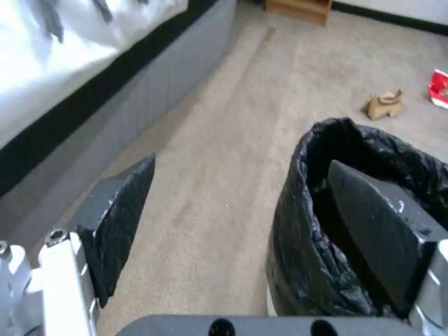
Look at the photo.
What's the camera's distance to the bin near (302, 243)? ~24.4 centimetres
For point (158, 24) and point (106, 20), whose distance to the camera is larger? point (158, 24)
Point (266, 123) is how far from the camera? ~82.3 centimetres
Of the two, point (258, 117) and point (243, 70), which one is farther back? point (243, 70)
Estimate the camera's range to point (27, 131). ~34.6 centimetres
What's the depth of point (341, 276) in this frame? ~21.6 centimetres
